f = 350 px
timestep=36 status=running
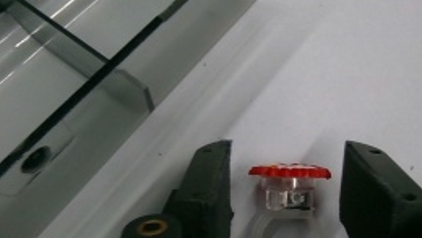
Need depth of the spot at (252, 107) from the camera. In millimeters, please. 126
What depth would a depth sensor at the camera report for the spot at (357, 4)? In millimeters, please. 145
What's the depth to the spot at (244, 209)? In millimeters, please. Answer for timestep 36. 111
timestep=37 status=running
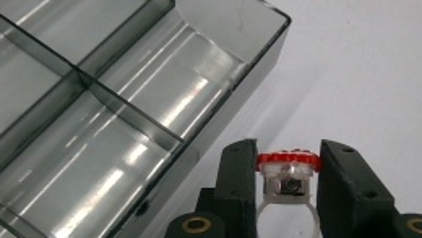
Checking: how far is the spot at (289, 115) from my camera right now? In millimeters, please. 174
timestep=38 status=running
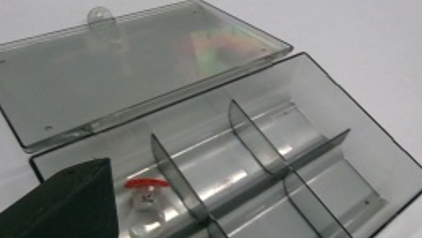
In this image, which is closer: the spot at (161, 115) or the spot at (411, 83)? spot at (161, 115)
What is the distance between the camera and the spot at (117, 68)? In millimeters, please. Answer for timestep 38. 249
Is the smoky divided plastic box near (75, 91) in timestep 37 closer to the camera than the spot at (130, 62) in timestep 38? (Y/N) Y.
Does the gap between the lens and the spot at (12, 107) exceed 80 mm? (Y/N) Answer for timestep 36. Y.
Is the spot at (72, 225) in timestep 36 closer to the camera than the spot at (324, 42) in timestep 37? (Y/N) Y.
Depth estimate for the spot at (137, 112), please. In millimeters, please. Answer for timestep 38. 197
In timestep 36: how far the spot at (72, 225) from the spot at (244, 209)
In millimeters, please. 52
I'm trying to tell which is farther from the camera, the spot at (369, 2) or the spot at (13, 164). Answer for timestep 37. spot at (369, 2)
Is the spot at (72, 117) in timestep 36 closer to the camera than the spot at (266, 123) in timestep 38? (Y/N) Y.
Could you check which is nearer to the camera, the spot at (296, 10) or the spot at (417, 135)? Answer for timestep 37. spot at (417, 135)
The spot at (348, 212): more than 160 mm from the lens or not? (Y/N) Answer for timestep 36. N.
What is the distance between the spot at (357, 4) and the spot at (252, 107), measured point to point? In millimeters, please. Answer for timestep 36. 67
